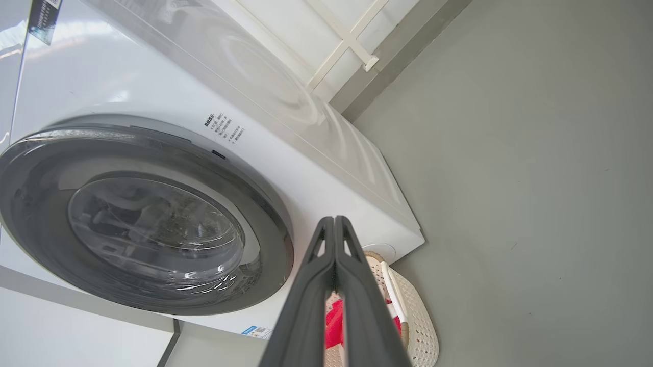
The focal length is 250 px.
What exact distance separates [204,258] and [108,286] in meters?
0.208

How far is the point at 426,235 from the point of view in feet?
1.874

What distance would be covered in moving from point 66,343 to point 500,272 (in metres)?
1.994

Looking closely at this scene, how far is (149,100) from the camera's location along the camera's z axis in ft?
1.059

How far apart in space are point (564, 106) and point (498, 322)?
1.395 feet

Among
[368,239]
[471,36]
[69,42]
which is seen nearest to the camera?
[69,42]

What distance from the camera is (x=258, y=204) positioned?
0.384m

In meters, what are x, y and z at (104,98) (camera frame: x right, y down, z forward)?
(-0.287, -0.110, 0.316)

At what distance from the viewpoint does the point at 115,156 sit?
32.4cm

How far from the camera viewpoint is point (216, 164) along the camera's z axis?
13.40 inches

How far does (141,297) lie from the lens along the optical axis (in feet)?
1.758

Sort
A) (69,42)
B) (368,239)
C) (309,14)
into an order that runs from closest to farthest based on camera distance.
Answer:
(69,42) → (368,239) → (309,14)

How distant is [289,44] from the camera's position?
1.109 m

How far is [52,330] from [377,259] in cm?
179.9

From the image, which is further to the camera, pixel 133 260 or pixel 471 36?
pixel 471 36

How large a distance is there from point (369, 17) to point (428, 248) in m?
0.986

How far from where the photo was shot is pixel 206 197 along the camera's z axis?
386 mm

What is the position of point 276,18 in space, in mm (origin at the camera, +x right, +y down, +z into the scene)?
(-203, -695, 1045)

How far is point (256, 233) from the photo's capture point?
0.431m

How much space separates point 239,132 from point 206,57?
0.428ft

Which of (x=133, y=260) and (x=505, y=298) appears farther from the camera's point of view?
(x=133, y=260)

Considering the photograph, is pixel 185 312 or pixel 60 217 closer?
pixel 60 217

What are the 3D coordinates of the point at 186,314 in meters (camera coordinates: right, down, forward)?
(-0.319, 0.308, 0.571)
